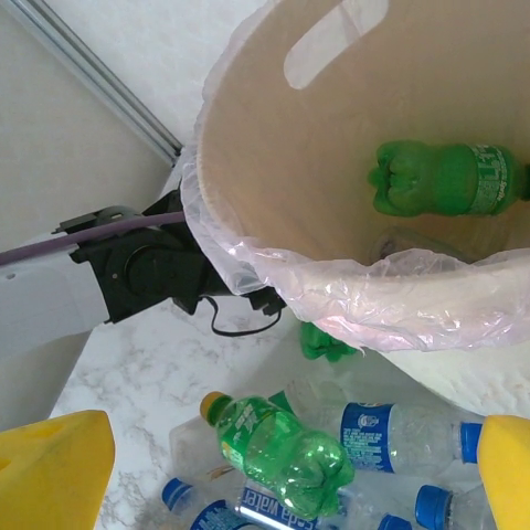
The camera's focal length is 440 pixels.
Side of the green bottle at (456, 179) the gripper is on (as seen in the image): left
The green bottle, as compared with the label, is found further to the right in the image.
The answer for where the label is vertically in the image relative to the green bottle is down.
